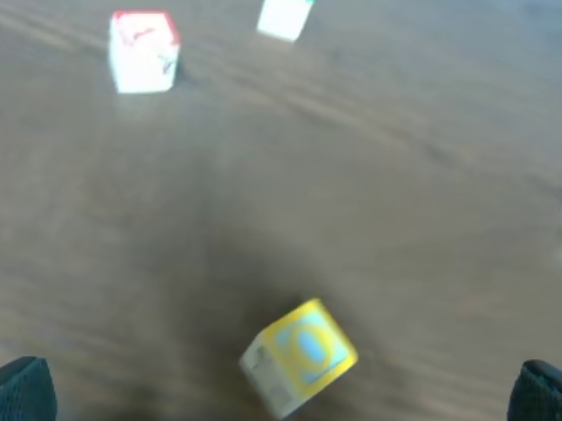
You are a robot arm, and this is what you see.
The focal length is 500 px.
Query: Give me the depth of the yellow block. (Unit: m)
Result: 0.189
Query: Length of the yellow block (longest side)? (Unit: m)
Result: 0.043
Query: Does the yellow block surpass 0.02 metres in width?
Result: Yep
